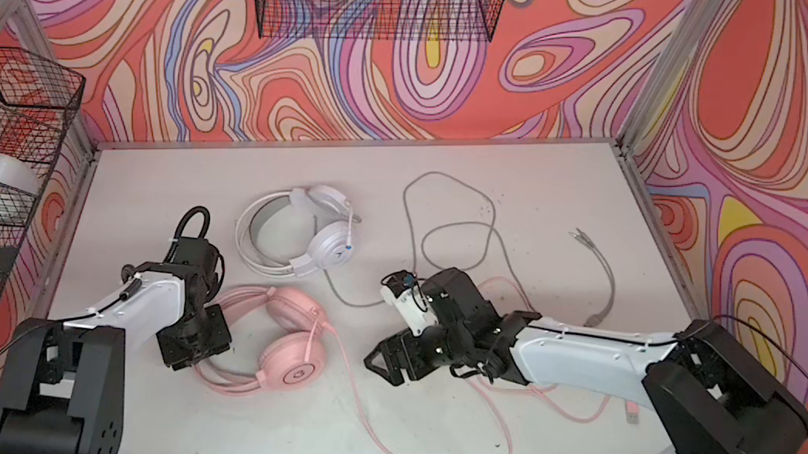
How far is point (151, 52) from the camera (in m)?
1.107
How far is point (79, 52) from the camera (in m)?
1.093
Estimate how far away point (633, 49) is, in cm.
112.5
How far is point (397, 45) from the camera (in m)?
1.114
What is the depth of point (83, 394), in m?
0.464
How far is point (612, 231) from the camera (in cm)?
109.8
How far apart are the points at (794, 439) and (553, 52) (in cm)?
83.5
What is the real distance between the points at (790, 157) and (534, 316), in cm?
50.6
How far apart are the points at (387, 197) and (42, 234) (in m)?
0.679
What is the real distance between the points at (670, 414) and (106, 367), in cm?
47.1
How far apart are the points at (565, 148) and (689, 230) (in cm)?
31.0
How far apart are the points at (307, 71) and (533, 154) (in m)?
0.538
